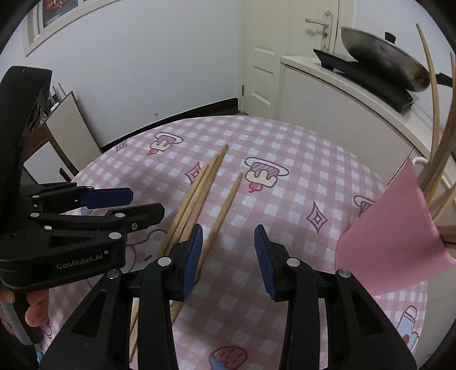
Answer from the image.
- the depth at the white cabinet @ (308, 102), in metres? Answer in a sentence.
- From the lens, the white cabinet @ (308, 102) is about 0.379 m away.
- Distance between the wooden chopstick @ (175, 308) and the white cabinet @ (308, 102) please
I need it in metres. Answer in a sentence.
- The distance of the wooden chopstick @ (175, 308) from the white cabinet @ (308, 102) is about 0.480 m.
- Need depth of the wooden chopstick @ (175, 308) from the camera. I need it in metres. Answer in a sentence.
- The camera is separated from the wooden chopstick @ (175, 308) by 0.115 m.
